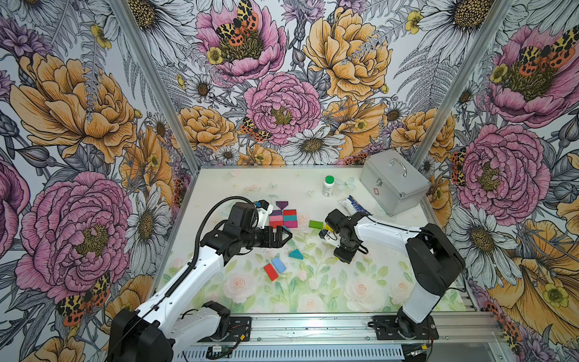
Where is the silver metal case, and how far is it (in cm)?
(384, 175), 99.2 cm
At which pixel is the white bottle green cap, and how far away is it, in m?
(327, 189), 1.077 m
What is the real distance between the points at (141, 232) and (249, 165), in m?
0.608
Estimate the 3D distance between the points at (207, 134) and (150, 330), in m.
0.902
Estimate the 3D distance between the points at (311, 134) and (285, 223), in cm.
45.1
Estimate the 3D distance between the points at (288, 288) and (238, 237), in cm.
35.6
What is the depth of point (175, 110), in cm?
101.7
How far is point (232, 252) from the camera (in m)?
0.571
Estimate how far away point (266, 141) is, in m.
1.157
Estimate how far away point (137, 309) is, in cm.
41.9
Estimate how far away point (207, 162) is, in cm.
126.8
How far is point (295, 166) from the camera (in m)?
1.284
